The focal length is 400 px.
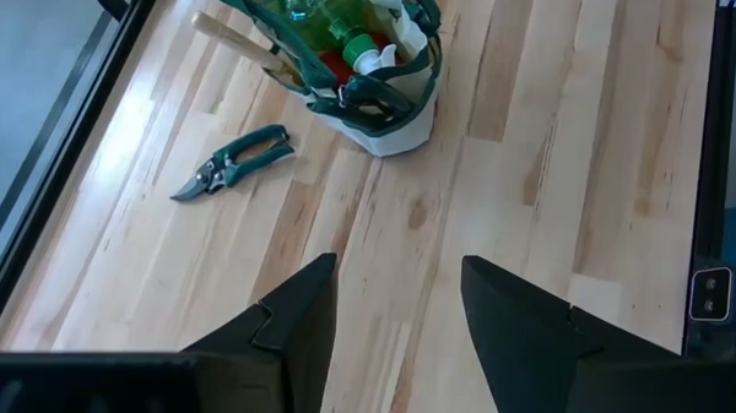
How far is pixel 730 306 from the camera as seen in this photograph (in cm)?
30.1

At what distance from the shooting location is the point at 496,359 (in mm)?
85

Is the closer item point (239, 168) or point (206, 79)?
point (239, 168)

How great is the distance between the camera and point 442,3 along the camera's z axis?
0.499 metres

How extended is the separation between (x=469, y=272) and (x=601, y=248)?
34.3 cm

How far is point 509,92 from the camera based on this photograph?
1.462ft

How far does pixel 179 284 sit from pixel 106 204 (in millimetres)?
163

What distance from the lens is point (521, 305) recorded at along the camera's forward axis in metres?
0.074

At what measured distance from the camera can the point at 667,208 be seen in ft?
1.244

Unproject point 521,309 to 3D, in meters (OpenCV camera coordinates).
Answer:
(0.028, 0.019, 0.073)

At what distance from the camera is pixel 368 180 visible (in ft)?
1.464

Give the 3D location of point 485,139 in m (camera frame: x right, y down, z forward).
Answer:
(0.127, -0.074, 0.435)

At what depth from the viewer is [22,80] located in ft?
6.200

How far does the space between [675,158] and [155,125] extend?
0.608 metres

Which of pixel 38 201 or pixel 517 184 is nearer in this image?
pixel 517 184

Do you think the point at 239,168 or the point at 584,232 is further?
the point at 239,168

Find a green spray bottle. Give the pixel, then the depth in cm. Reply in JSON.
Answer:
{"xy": [363, 48], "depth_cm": 31.2}

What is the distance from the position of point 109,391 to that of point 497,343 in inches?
2.80
